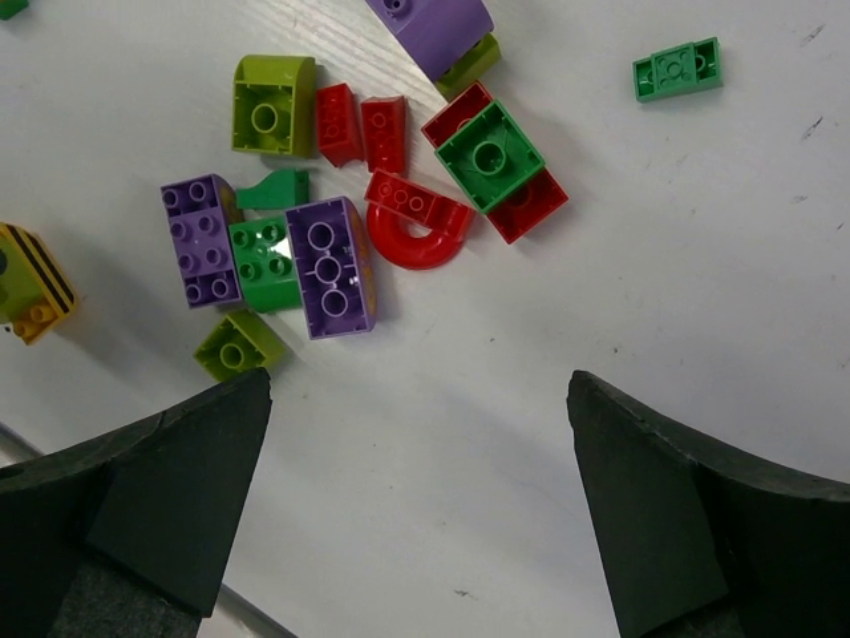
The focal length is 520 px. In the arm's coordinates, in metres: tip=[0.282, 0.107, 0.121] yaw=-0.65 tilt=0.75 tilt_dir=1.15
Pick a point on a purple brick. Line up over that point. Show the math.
Purple brick: at (328, 239)
Going straight down, the gripper lands at: (474, 320)
Offset right in the image ≈ -0.069 m
Offset up in the image ≈ 0.039 m
Image right, in the arm's axes = (cos(yaw), sin(yaw)) = (cos(-0.65), sin(-0.65)) = (0.796, -0.605)
Image up, in the arm's axes = (-sin(yaw), cos(yaw)) = (0.605, 0.796)
Move = offset right × image right + offset up × image up = -0.069 × (0.796, -0.605) + 0.039 × (0.605, 0.796) = (-0.031, 0.073) m
Target = tip + move = (0.282, 0.107) + (-0.031, 0.073) = (0.251, 0.180) m
Distance to move = √((-0.031)² + 0.073²) = 0.079 m
Lined up already (within 0.02 m)? 0.079 ≥ 0.02, so no
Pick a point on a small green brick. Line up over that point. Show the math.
Small green brick: at (260, 246)
Going straight down, the gripper lands at: (474, 320)
Offset right in the image ≈ -0.101 m
Offset up in the image ≈ 0.037 m
Image right, in the arm's axes = (cos(yaw), sin(yaw)) = (cos(-0.65), sin(-0.65)) = (0.796, -0.605)
Image up, in the arm's axes = (-sin(yaw), cos(yaw)) = (0.605, 0.796)
Move = offset right × image right + offset up × image up = -0.101 × (0.796, -0.605) + 0.037 × (0.605, 0.796) = (-0.058, 0.091) m
Target = tip + move = (0.282, 0.107) + (-0.058, 0.091) = (0.224, 0.198) m
Distance to move = √((-0.058)² + 0.091²) = 0.108 m
Lined up already (within 0.02 m)? 0.108 ≥ 0.02, so no
